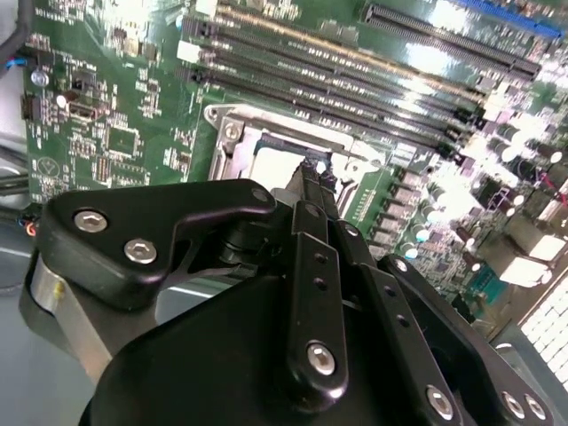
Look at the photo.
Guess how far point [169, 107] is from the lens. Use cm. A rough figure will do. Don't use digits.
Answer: Eighteen centimetres
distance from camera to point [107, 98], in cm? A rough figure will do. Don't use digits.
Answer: Eighteen centimetres
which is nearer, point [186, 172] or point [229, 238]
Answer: Point [229, 238]
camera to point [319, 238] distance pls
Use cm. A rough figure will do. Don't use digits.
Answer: Ten centimetres
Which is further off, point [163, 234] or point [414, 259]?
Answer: Point [414, 259]
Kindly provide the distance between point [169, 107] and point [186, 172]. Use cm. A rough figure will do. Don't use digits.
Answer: Four centimetres
